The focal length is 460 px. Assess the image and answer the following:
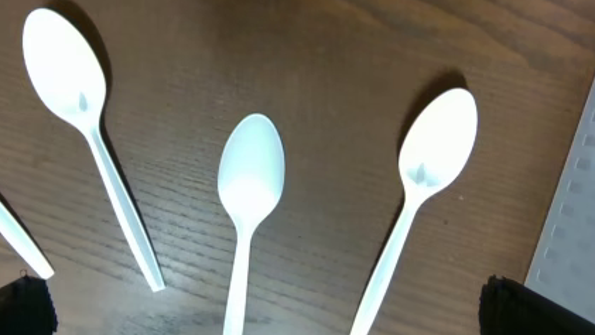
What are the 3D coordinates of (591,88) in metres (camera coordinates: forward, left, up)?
(0.275, -0.169, 0.046)

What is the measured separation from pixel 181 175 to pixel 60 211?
0.242ft

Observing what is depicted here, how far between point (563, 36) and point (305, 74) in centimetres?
14.8

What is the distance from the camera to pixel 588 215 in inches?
10.00

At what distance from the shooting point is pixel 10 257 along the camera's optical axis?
258 mm

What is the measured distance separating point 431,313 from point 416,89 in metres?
0.136

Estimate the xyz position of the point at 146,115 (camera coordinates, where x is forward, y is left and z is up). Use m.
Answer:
(0.252, 0.086, 0.029)

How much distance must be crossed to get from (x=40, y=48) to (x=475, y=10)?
23.8 cm

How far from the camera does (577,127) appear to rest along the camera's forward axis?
0.916 feet

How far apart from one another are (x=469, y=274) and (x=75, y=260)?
0.235 meters

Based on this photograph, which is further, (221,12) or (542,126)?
(542,126)

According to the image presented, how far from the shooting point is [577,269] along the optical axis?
0.831 ft

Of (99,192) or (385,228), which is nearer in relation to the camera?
(99,192)

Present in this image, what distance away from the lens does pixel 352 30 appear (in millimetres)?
255

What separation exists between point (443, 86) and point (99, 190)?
0.205 m

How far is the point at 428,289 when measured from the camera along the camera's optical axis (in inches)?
11.34

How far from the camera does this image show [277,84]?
25.6 centimetres

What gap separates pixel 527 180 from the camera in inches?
11.10

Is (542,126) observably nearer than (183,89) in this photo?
No

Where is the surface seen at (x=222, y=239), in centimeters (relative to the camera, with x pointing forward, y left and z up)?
(26.9, 4.4, -4.2)

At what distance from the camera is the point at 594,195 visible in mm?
254
